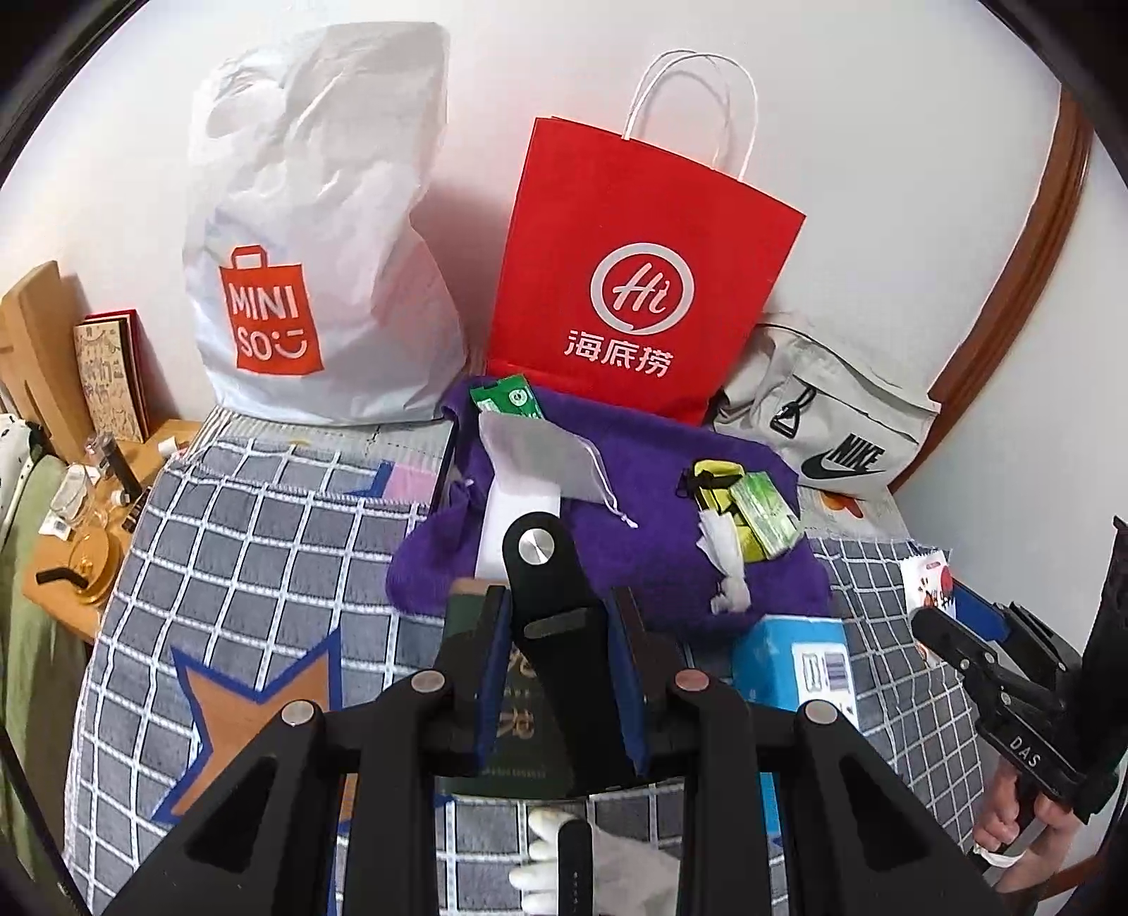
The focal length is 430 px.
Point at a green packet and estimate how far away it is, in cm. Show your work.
Position in the image: (511, 395)
Edges: (471, 389), (535, 397)
Apparent span = √((535 − 471)² + (397 − 389)²) = 64 px
Actual span ≈ 5.9 cm
Depth = focal length × actual span ÷ apparent span = 430 × 5.9 ÷ 64 = 39.6 cm
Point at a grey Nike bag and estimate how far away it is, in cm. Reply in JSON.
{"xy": [808, 392], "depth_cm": 39.9}
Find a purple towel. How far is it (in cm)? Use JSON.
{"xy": [656, 558], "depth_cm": 34.4}
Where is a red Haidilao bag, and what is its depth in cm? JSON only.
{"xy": [644, 262], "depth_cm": 30.2}
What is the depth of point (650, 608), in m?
0.292
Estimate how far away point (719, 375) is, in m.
0.386
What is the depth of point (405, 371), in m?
0.319
